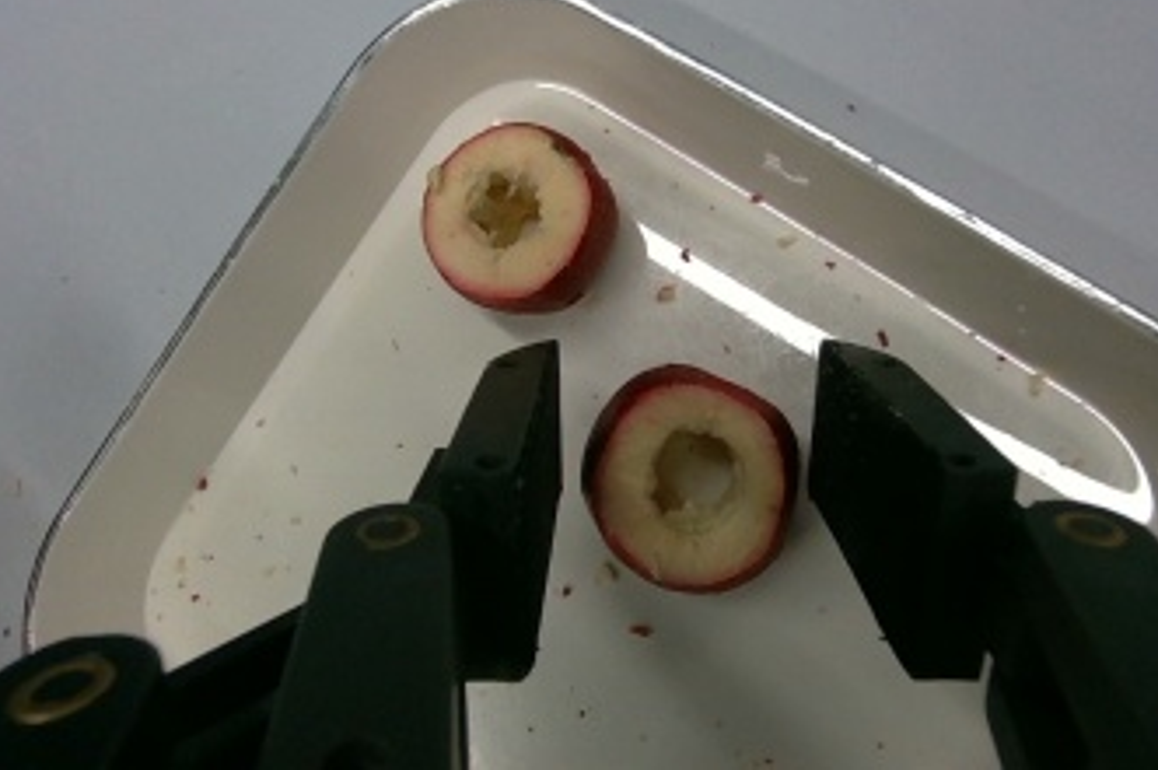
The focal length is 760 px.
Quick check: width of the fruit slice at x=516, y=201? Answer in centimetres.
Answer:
2.9 centimetres
